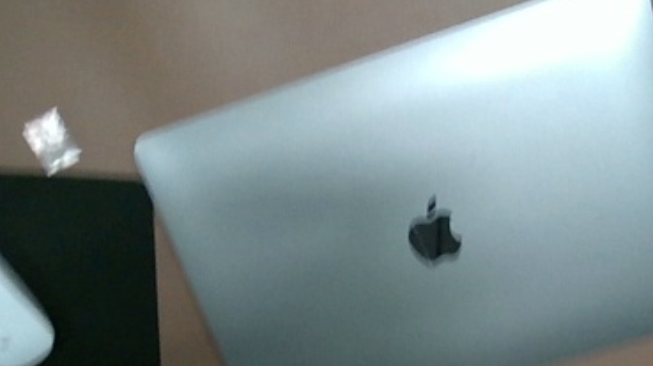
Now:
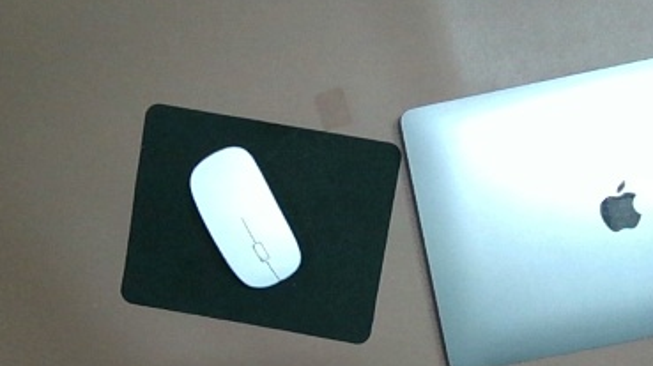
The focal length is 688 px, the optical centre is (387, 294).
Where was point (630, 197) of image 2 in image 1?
[445, 218]
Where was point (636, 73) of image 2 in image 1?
[435, 50]
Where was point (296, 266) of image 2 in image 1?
[50, 342]
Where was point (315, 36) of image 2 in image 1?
[5, 47]
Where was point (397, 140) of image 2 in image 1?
[139, 176]
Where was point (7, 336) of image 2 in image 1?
out of view
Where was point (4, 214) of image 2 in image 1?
out of view
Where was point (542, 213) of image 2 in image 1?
[337, 247]
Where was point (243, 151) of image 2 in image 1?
out of view
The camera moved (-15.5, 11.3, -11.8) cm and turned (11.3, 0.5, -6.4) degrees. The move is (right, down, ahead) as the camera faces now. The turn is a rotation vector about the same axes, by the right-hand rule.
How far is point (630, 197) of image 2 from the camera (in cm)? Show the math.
In image 1: (445, 218)
Lens distortion: small
Corrected for the turn = (445, 218) rotated by (-11.3, -0.5, 6.4) degrees = (439, 360)
Shift in x = 439 - 630 = -191 px
Pixels from centre = 439 - 387 = 52 px
Depth = (focal length * move right - pixels from centre * move ahead) / shift = (688 * (-15.5) - 52 * (-11.8)) / (-191) = (-10664 - (-613.6)) / (-191) = -10050.4 / (-191) = 52.6 cm
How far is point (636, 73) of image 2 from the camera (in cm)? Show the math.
In image 1: (435, 50)
Lens distortion: small
Corrected for the turn = (435, 50) rotated by (-11.3, -0.5, 6.4) degrees = (445, 200)
Shift in x = 445 - 636 = -191 px
Pixels from centre = 445 - 387 = 58 px
Depth = (focal length * move right - pixels from centre * move ahead) / shift = (688 * (-15.5) - 58 * (-11.8)) / (-191) = (-10664 - (-684.4)) / (-191) = -9979.6 / (-191) = 52.2 cm
